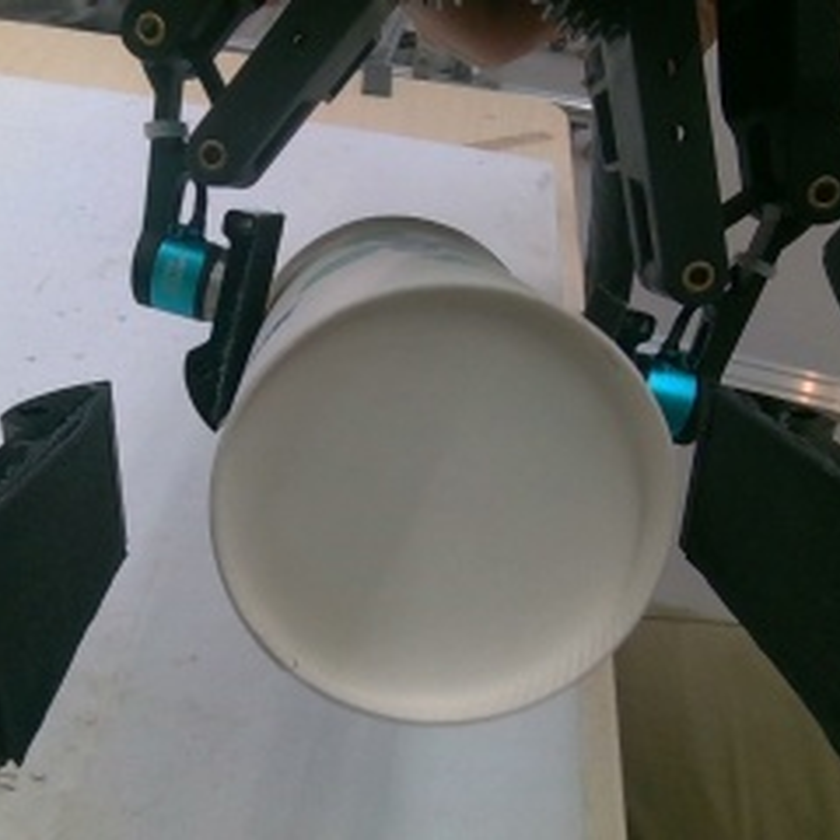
Input: How wide is the paper cup at (x=446, y=463) where the fingers would close on it?
Output: 4.9 cm
